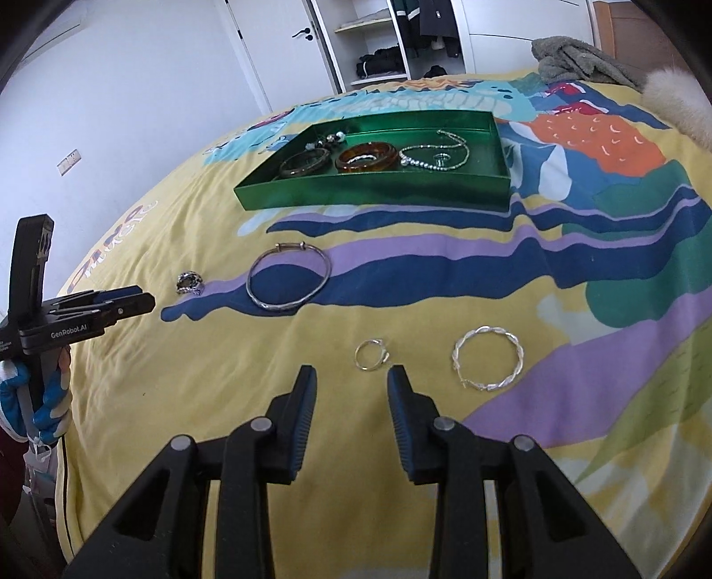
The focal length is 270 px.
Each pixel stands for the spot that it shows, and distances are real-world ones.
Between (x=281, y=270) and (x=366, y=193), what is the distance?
0.347ft

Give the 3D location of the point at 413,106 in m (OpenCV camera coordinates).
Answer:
(0.118, -0.373, 0.421)

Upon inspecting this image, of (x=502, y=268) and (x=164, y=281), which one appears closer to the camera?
(x=502, y=268)

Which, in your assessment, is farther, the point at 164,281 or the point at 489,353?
the point at 164,281

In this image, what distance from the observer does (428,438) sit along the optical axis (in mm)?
74

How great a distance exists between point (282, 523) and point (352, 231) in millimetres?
216

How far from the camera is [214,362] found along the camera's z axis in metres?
0.180

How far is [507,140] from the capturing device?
250 millimetres

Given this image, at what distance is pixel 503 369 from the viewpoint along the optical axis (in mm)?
123

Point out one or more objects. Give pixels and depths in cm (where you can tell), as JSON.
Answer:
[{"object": "dark olive bangle", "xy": [305, 163]}, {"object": "shallow green rectangular tray", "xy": [378, 194], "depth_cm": 23.7}, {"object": "silver bead necklace", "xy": [438, 154]}, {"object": "amber bangle", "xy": [367, 157]}, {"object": "small thin silver ring", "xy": [372, 354]}, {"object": "twisted silver hoop bangle", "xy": [487, 363]}]

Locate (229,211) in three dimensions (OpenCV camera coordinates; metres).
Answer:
(-0.167, -0.120, 0.332)

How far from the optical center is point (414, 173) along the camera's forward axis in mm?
205

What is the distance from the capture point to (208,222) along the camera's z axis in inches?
13.17

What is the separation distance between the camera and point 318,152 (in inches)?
13.97

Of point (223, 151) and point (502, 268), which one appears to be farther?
point (223, 151)

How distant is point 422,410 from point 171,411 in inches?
7.24

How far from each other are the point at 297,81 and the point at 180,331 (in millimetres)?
2296

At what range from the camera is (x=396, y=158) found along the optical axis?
0.290 meters
